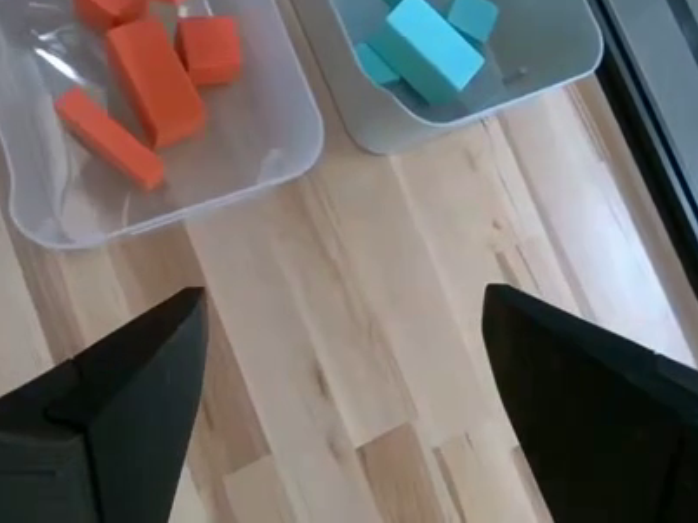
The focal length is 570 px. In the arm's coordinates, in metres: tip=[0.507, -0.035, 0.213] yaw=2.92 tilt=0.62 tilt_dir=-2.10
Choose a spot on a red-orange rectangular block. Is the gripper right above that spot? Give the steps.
Red-orange rectangular block: pixel (105, 138)
Spot straight below the gripper: (235, 331)
Gap right in the image: about -0.073 m
Gap up in the image: about 0.094 m
Image right, in the arm's axes = (cos(yaw), sin(yaw)) = (cos(2.92), sin(2.92)) = (-0.976, 0.220)
Image up, in the arm's axes = (-sin(yaw), cos(yaw)) = (-0.220, -0.976)
Move = gap right * image right + gap up * image up = -0.073 * (-0.976, 0.220) + 0.094 * (-0.220, -0.976) = (0.051, -0.108) m
Target = tip + move = (0.507, -0.035) + (0.051, -0.108) = (0.558, -0.143) m
Length of the move = sqrt(0.051^2 + (-0.108)^2) = 0.119 m
Lined up (within 0.02 m)? 0.119 >= 0.02, so no
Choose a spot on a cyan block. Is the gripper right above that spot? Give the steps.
Cyan block: pixel (417, 44)
Spot straight below the gripper: (235, 331)
Gap right in the image: about 0.095 m
Gap up in the image: about 0.162 m
Image right, in the arm's axes = (cos(yaw), sin(yaw)) = (cos(2.92), sin(2.92)) = (-0.976, 0.220)
Image up, in the arm's axes = (-sin(yaw), cos(yaw)) = (-0.220, -0.976)
Move = gap right * image right + gap up * image up = 0.095 * (-0.976, 0.220) + 0.162 * (-0.220, -0.976) = (-0.128, -0.137) m
Target = tip + move = (0.507, -0.035) + (-0.128, -0.137) = (0.379, -0.172) m
Length of the move = sqrt((-0.128)^2 + (-0.137)^2) = 0.187 m
Lined up (within 0.02 m)? 0.187 >= 0.02, so no
